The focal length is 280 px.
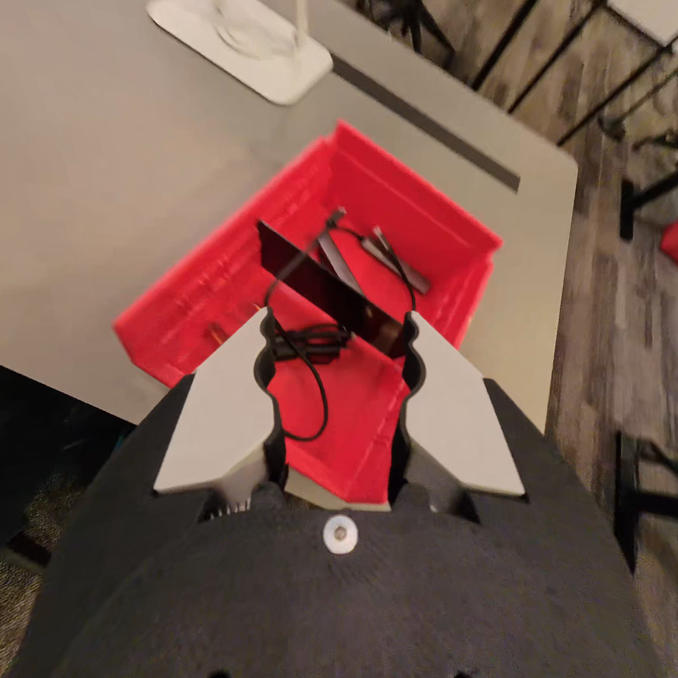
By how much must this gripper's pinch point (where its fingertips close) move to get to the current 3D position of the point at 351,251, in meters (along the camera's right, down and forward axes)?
(0.016, -0.098, 0.213)

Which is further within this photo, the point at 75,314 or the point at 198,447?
the point at 75,314

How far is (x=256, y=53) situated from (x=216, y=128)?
0.159 meters

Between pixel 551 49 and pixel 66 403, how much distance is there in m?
3.728

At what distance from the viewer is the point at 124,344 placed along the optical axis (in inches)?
7.60

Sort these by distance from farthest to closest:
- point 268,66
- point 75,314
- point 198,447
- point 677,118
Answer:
point 677,118, point 268,66, point 75,314, point 198,447

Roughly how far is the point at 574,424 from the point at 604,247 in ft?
3.816

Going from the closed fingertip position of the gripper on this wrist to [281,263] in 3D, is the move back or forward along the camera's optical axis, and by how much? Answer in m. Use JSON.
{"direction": "forward", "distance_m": 0.128}

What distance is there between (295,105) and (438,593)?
541 millimetres

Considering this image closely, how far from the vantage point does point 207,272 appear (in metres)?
0.228

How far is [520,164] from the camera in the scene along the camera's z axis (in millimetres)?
525

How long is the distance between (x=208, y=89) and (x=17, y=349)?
1.266ft

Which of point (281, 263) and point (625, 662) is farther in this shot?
point (281, 263)

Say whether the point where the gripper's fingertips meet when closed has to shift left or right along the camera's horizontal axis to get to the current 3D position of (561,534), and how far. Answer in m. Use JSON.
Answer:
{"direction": "right", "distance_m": 0.041}

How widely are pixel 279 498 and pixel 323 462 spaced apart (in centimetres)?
24.1

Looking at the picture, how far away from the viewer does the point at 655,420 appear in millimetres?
1399

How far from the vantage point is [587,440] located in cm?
125.1

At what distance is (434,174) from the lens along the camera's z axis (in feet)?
1.491

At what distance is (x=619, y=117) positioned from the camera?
89.93 inches

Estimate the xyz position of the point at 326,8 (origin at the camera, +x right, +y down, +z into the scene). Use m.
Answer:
(-0.023, -0.589, 0.507)

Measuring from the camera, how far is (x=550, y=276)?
1.495ft

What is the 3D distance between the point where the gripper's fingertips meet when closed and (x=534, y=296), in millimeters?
412

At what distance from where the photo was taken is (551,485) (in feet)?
0.202

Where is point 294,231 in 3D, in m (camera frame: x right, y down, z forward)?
(-0.052, -0.128, 0.336)

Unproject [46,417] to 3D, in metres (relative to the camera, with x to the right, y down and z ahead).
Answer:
(-0.358, 0.096, 0.348)

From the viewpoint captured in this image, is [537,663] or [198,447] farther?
[198,447]

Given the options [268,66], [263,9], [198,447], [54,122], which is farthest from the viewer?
[263,9]
